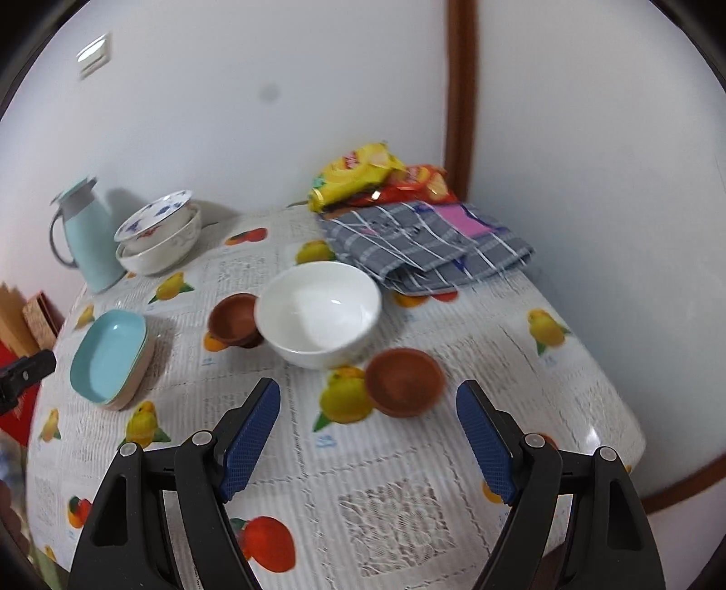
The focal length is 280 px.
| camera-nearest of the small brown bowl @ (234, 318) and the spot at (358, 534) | spot at (358, 534) |
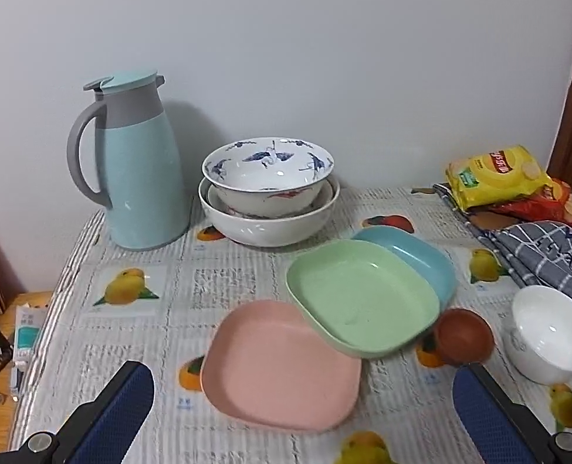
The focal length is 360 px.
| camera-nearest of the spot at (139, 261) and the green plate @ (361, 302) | green plate @ (361, 302) |
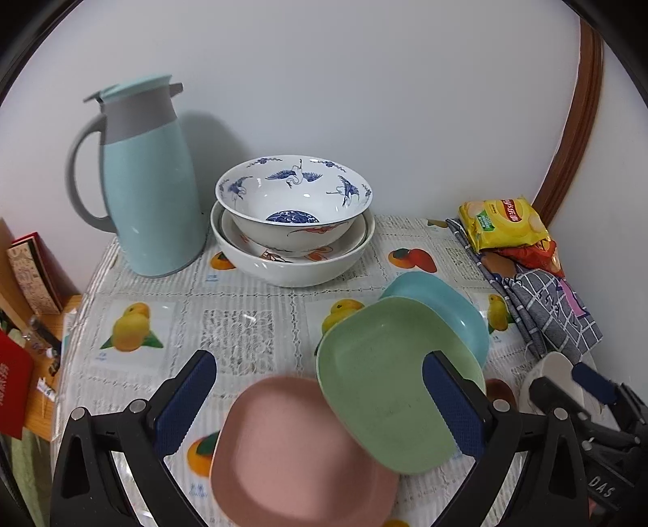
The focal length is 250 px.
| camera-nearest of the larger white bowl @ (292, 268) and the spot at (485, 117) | larger white bowl @ (292, 268) |
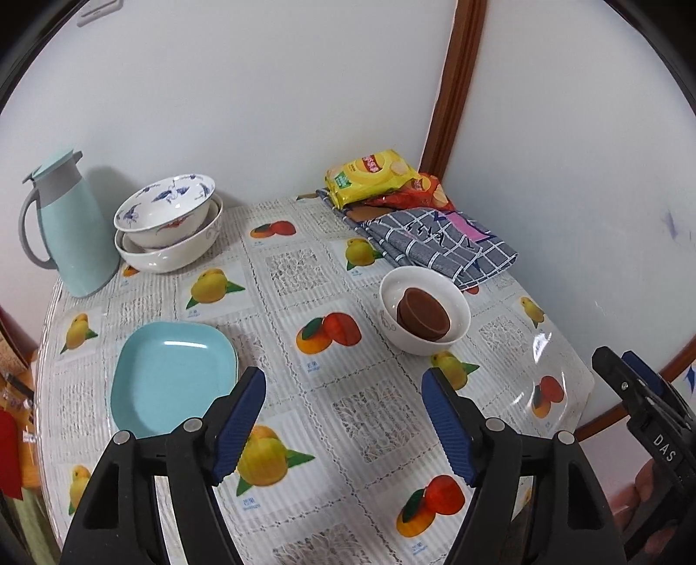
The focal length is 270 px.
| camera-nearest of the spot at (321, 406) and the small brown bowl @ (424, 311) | spot at (321, 406) |
